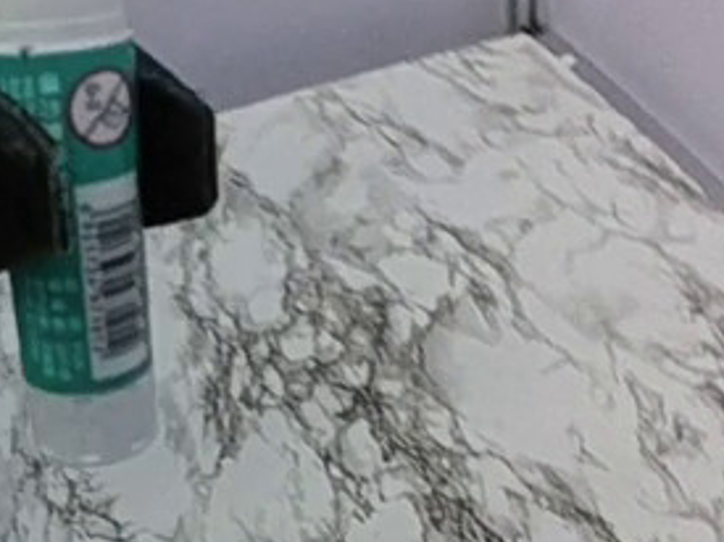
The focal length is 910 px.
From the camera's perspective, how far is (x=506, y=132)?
736 millimetres

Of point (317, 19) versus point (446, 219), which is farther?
point (317, 19)

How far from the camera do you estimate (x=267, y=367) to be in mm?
563

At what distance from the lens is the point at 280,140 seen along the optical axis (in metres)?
0.75

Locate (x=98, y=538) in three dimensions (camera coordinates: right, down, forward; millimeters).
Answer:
(-144, 148, 473)

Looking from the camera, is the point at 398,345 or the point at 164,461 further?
the point at 398,345

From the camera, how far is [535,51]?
32.88 inches

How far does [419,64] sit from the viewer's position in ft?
2.72

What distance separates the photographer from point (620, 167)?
698 millimetres

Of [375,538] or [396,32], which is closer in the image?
[375,538]

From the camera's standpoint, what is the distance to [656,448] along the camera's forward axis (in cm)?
50.2

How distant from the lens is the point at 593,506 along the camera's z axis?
1.566 ft

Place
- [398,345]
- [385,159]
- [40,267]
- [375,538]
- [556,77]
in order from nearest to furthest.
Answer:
[40,267]
[375,538]
[398,345]
[385,159]
[556,77]

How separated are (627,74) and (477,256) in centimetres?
28.0

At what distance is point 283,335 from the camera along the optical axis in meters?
0.58

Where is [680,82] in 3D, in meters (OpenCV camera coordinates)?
(0.266, -0.156, 0.716)

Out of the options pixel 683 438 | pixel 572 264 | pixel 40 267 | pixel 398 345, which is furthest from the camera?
pixel 572 264

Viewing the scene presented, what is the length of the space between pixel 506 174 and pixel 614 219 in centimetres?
9.2

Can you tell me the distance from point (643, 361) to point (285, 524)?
0.24 metres

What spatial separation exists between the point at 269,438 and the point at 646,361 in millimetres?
237

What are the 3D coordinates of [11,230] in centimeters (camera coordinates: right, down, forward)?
(-4.2, -0.5, 10.4)

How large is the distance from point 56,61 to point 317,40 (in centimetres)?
77.6

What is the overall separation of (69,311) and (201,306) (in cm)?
49.8
